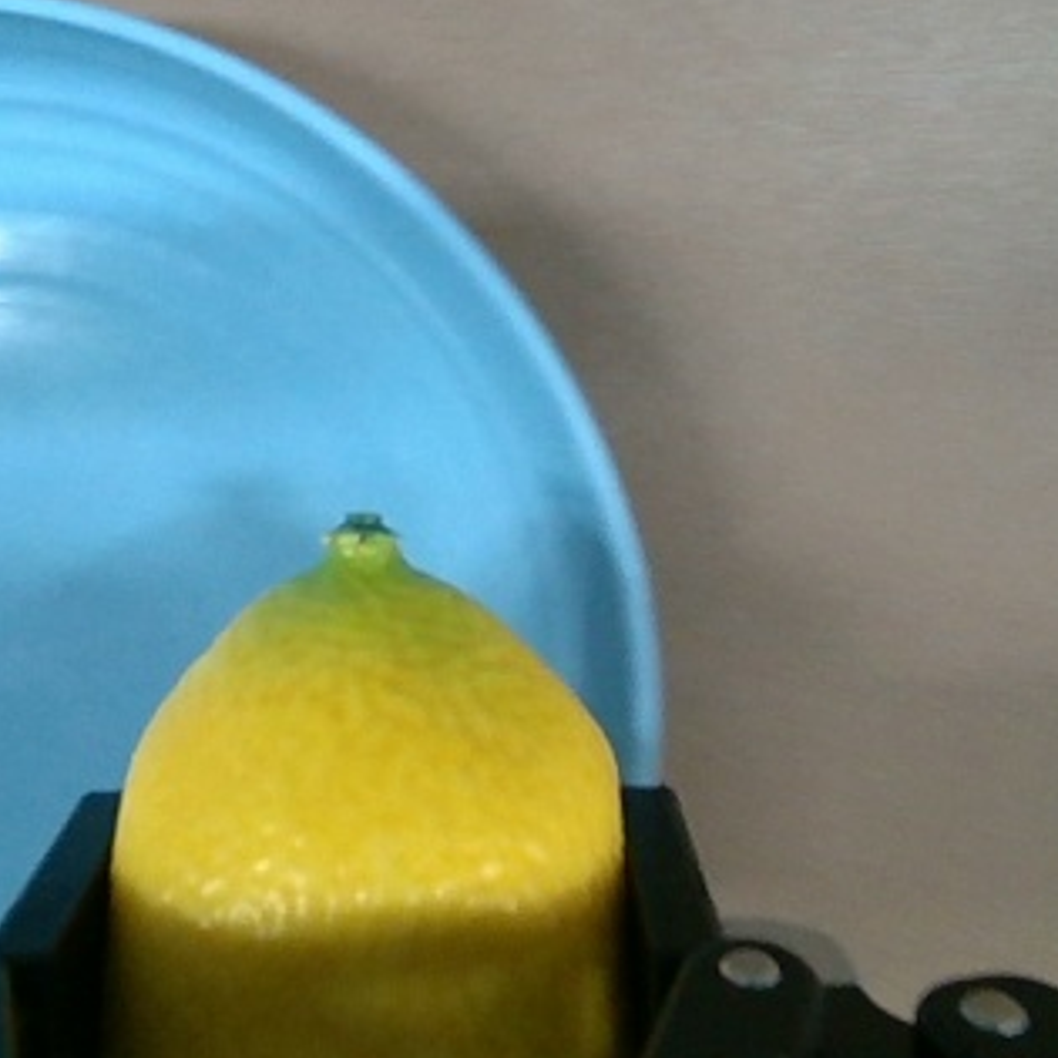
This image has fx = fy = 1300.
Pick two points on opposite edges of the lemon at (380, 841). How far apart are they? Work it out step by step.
True size: about 5.2 cm
Edge pixels: (119, 841), (619, 841)
Size in the image = 619 - 119 = 500 px
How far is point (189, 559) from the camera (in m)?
0.197
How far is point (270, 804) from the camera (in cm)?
12.8
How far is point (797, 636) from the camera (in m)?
0.200
